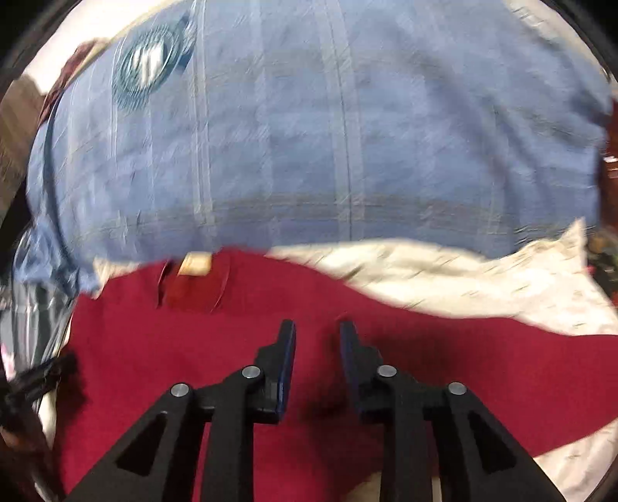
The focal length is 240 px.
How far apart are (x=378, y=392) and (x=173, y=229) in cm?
28.6

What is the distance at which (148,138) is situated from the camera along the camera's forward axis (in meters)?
0.219

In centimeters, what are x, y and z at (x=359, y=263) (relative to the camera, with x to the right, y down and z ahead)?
(4.9, 0.2, 24.4)

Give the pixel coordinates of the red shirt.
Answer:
[192,346]

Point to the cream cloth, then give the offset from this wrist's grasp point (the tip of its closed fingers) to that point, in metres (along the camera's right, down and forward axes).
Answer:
[483,278], offset (0.182, -0.018, 0.075)

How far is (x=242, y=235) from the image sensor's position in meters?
0.254

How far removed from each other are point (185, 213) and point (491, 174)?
1.141 feet

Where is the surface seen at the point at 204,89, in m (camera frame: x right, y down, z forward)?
(-0.121, -0.193, 0.194)

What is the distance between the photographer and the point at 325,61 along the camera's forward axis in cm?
17.2

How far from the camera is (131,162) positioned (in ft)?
0.756

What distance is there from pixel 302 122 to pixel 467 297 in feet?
0.768

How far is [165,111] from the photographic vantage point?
0.673 ft

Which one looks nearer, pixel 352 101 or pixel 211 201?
pixel 352 101

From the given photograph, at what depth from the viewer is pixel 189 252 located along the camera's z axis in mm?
273

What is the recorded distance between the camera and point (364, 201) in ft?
0.738

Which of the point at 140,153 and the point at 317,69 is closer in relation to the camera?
the point at 317,69

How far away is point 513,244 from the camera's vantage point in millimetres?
213

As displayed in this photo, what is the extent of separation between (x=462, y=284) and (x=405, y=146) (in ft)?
0.486
